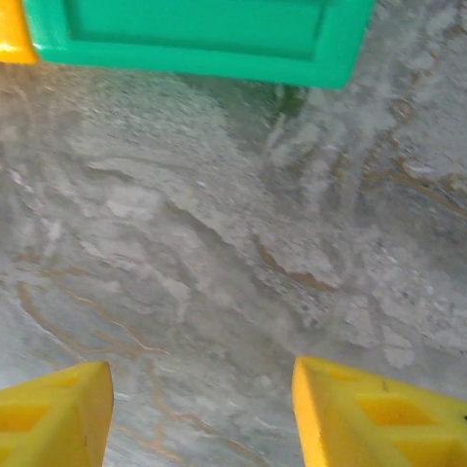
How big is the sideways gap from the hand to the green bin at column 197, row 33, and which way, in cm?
0.1 cm left

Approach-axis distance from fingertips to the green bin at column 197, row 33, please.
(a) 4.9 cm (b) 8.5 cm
(b) 8.5 cm

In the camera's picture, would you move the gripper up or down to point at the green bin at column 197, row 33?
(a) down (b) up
(b) up

